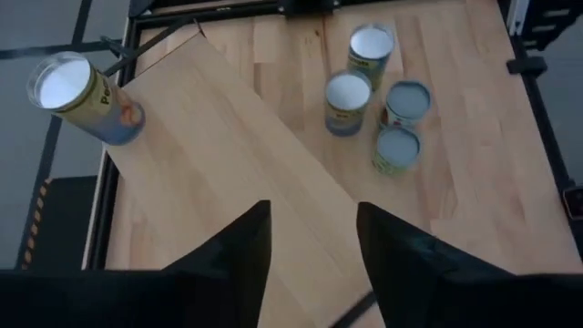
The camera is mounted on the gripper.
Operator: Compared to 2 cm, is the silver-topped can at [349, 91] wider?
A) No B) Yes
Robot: B) Yes
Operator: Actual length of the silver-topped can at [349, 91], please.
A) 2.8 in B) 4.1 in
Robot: B) 4.1 in
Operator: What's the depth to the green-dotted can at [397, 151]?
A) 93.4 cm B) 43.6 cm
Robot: B) 43.6 cm
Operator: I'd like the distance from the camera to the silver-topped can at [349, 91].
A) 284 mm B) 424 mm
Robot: B) 424 mm
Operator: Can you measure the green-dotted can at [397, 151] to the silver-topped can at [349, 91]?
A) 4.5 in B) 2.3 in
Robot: A) 4.5 in
